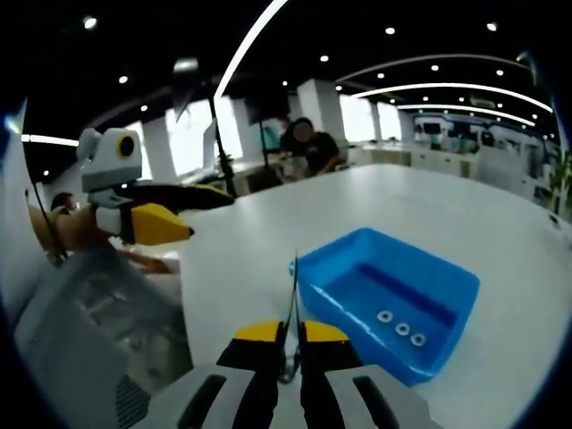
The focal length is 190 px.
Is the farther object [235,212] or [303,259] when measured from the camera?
[235,212]

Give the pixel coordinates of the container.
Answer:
(389, 299)

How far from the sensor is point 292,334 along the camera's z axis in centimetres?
17.0

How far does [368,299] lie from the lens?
0.620 ft

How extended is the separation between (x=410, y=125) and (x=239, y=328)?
7.019 metres

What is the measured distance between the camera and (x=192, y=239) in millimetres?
433

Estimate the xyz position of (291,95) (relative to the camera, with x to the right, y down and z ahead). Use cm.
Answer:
(6.4, -321.4, 375.8)

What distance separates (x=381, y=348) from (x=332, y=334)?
0.171 feet

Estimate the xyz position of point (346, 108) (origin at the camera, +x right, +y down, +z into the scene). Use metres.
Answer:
(1.511, -3.161, 4.118)

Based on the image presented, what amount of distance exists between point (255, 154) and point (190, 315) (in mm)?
4153

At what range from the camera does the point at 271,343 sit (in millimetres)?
74

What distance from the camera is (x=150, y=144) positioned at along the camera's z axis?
2.843 meters

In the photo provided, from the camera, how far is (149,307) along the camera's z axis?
17.1cm

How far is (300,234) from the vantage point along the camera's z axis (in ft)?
1.203

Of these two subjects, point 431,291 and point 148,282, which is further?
point 148,282

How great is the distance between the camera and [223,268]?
0.978 feet

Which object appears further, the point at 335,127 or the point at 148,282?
the point at 335,127

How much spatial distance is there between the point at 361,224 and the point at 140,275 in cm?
39.1
